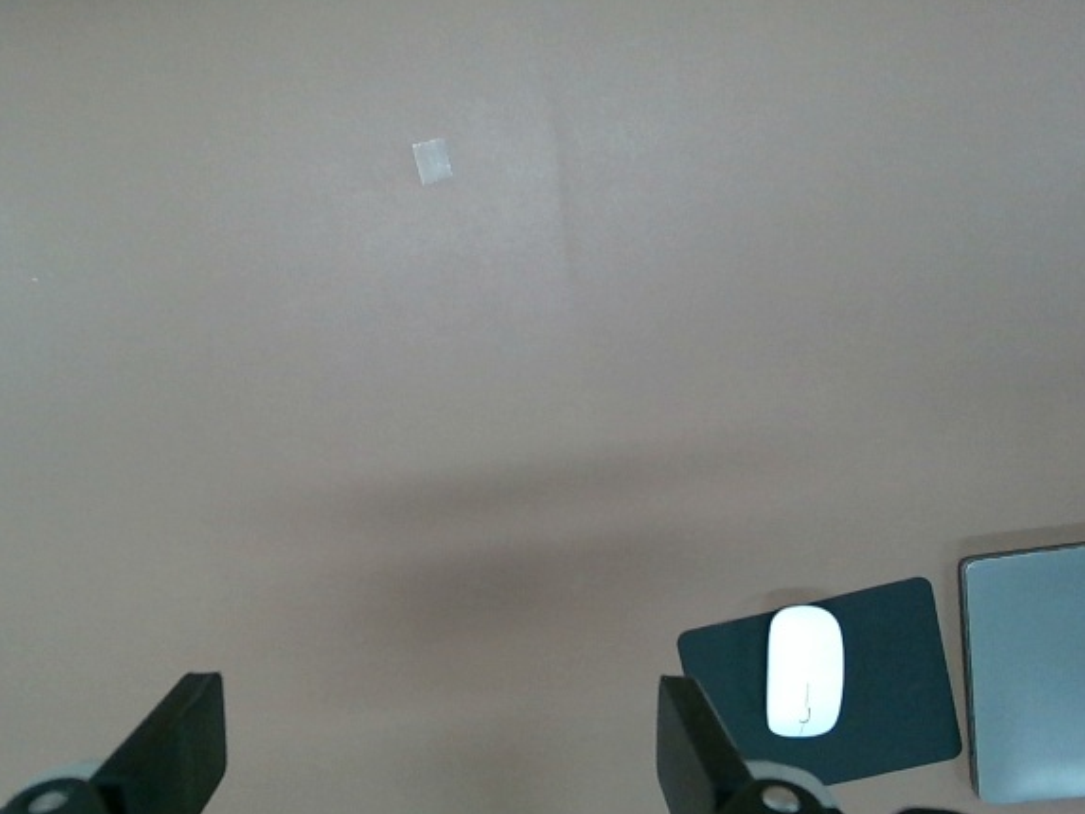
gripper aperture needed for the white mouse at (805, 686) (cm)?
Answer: About 5.8 cm, judging by the image.
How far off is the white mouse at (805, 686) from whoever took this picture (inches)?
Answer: 22.7 in.
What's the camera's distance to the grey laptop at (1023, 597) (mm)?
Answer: Maybe 572 mm.
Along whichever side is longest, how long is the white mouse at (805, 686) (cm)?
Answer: It comes to about 10.8 cm.
